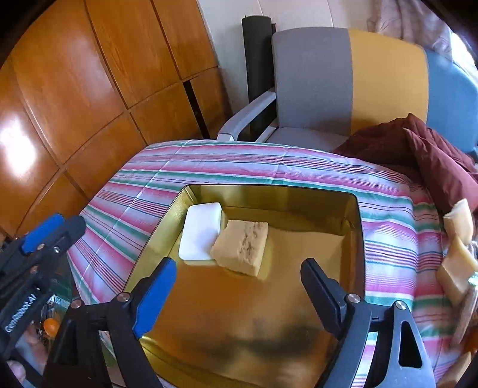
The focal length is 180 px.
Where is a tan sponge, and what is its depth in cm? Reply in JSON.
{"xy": [238, 249], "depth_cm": 22.4}
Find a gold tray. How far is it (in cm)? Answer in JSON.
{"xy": [224, 329], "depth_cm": 19.3}
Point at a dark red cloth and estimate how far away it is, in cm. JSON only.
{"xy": [381, 140], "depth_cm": 31.3}
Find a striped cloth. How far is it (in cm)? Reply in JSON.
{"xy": [128, 203], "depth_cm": 42.1}
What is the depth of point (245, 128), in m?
1.107
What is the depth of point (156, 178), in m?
0.462
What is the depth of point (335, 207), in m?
0.239
